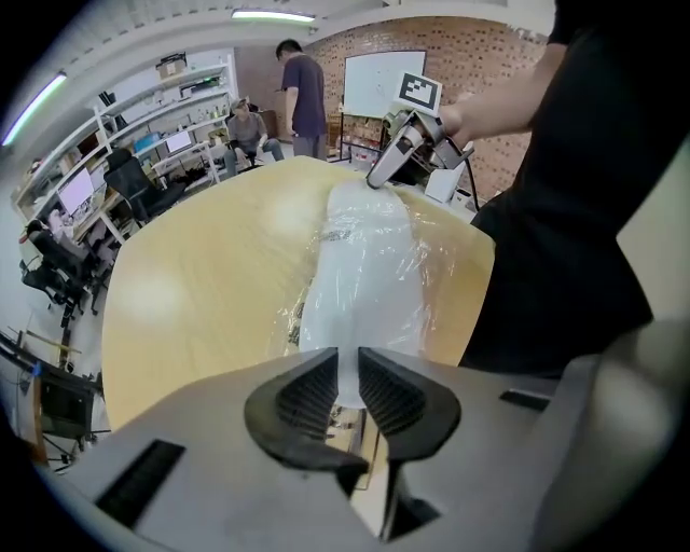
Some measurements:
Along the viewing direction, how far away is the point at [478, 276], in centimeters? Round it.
18
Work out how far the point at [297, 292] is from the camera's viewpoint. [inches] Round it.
6
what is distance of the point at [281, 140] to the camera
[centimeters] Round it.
390
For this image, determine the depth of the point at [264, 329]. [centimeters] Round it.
14
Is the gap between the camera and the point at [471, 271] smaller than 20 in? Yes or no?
yes
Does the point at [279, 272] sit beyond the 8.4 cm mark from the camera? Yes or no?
yes
